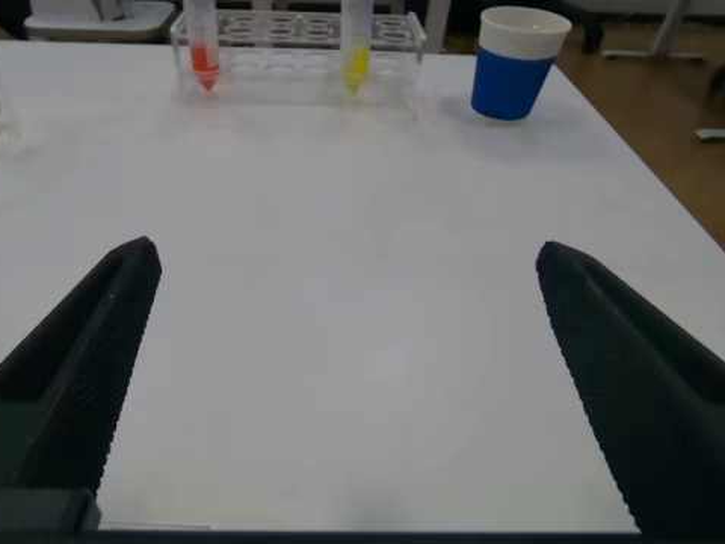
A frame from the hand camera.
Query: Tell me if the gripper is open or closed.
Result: open
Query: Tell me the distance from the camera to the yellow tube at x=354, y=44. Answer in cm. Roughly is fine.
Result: ~46cm
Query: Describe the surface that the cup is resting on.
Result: a smooth white tabletop
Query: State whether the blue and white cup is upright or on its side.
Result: upright
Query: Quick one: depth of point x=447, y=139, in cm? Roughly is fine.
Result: ~47cm
